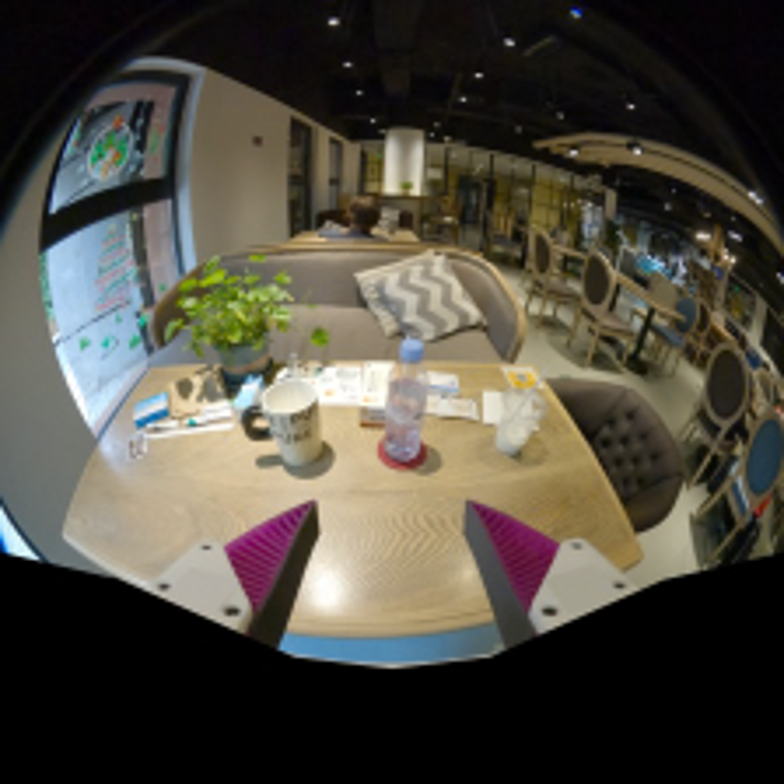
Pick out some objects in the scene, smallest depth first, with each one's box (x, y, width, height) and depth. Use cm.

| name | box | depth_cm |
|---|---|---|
| clear plastic bottle | [385, 340, 42, 122] | 43.6 |
| white mug | [242, 378, 80, 88] | 50.0 |
| blue tissue pack | [133, 392, 35, 35] | 53.5 |
| green potted plant | [164, 256, 165, 129] | 56.3 |
| blue tissue pack | [234, 374, 28, 36] | 59.1 |
| white paper sheet | [483, 392, 21, 32] | 68.2 |
| gray tufted chair | [546, 378, 140, 154] | 72.2 |
| chevron pillow | [374, 256, 112, 84] | 134.2 |
| gray sofa | [150, 242, 375, 122] | 154.1 |
| round back chair | [581, 252, 35, 66] | 194.1 |
| round back chair | [532, 228, 21, 52] | 253.5 |

